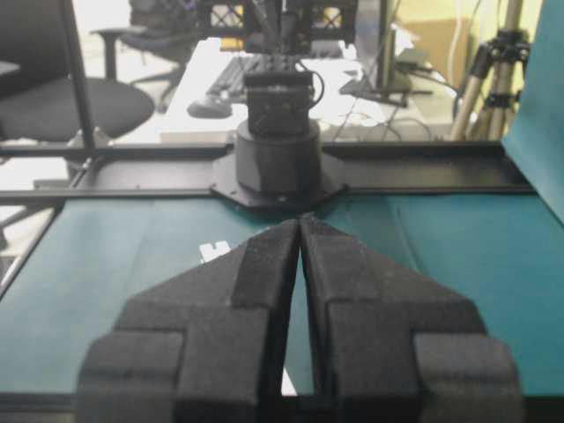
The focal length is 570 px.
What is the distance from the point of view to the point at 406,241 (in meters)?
0.552

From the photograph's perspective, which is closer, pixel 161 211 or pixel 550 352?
pixel 550 352

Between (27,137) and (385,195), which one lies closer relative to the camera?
(385,195)

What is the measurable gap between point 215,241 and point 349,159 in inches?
9.46

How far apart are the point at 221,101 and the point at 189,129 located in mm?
151

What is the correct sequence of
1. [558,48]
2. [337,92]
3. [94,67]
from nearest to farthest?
1. [558,48]
2. [337,92]
3. [94,67]

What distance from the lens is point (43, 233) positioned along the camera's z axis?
574 millimetres

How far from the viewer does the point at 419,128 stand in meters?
1.079

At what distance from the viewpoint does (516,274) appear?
510mm

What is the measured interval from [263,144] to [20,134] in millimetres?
1008

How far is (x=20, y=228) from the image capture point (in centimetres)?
61.8

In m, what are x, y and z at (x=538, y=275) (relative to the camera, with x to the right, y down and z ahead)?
(0.232, 0.050, 0.510)

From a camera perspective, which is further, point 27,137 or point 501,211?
point 27,137

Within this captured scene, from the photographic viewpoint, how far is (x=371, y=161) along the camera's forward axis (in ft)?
2.370

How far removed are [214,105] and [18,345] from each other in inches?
29.93

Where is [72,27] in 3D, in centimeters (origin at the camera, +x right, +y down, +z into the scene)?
(-24.2, -22.6, 67.2)

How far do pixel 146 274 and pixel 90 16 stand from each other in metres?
1.876

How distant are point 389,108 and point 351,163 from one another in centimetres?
48.1

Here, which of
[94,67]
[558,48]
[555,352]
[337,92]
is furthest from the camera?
[94,67]

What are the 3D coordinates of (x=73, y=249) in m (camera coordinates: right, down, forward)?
(-0.197, 0.029, 0.549)

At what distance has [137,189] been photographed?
2.152ft

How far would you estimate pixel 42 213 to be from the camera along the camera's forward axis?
2.119ft

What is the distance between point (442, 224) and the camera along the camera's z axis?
583mm
